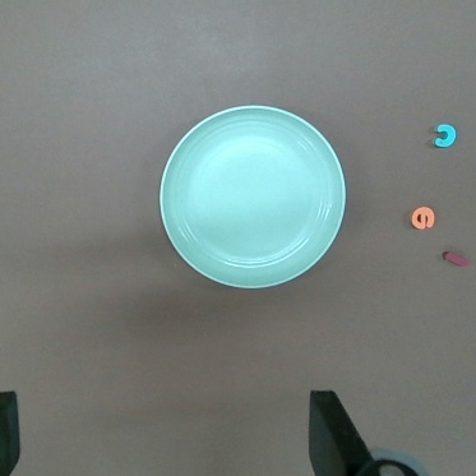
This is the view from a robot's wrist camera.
fingertip offset to the green plate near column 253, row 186: right by 7.2 cm, up by 5.9 cm and forward by 38.9 cm
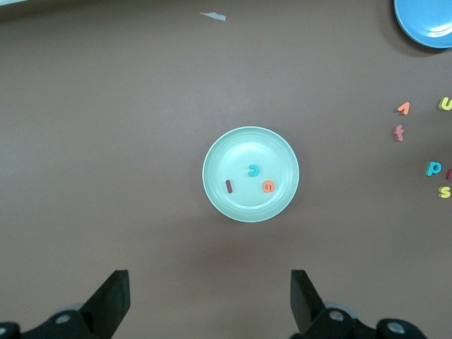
fingertip offset to the green plate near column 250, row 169: right by 5.6 cm, up by 3.3 cm and forward by 41.8 cm
